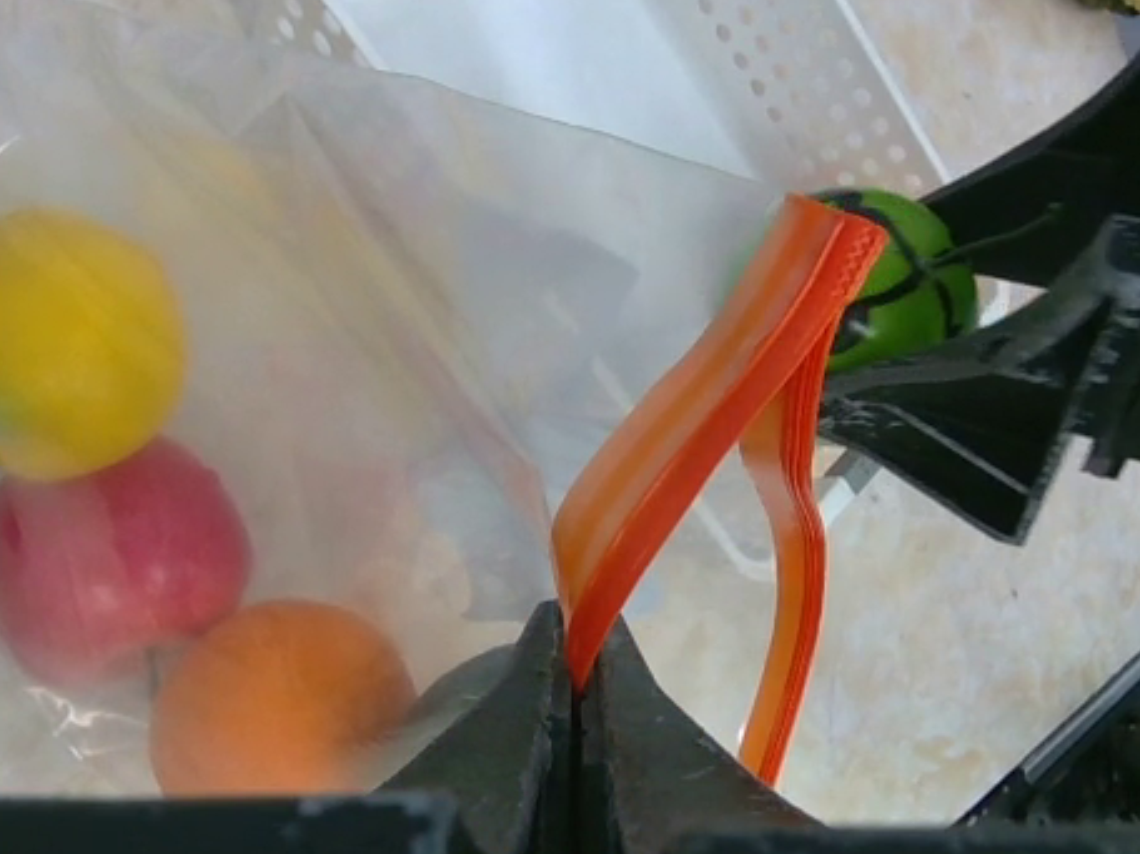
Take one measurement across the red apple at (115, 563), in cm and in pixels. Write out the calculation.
Real size ≈ 6.2 cm
Opposite edges: (92, 474), (141, 663)
Size in pixels = √((141 − 92)² + (663 − 474)²) = 195 px
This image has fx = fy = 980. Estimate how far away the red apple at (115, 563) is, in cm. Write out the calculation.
Depth = focal length × real size / size in pixels = 980 × 6.2 / 195 = 31.2 cm
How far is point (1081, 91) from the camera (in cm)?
62.5
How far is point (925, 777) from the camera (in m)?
0.517
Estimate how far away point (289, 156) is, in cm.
38.5
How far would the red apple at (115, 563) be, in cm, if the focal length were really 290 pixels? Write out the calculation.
Depth = focal length × real size / size in pixels = 290 × 6.2 / 195 = 9.2 cm
